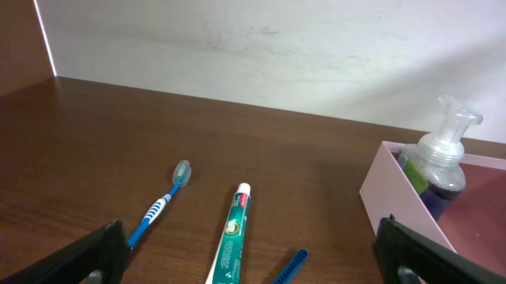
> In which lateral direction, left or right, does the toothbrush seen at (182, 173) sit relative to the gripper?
From what I can see, left.
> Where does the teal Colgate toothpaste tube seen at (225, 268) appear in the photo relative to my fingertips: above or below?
The teal Colgate toothpaste tube seen at (225, 268) appears below the fingertips in the photo.
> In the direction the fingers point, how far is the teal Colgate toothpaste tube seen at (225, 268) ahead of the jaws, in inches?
The teal Colgate toothpaste tube seen at (225, 268) is 3.8 in ahead.
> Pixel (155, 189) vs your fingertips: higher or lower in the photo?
Pixel (155, 189) is higher in the photo.
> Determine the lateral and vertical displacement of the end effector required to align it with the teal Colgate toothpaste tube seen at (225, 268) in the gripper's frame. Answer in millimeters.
To line the gripper up with the teal Colgate toothpaste tube seen at (225, 268) in its own frame, it should move 26 mm to the left and 144 mm down.
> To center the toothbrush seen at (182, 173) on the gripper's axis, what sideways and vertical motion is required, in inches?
Aligning the claw with the toothbrush seen at (182, 173) in the gripper's frame takes 3.8 in to the left and 4.7 in down.
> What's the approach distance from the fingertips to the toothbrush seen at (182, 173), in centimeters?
22.3 cm more.
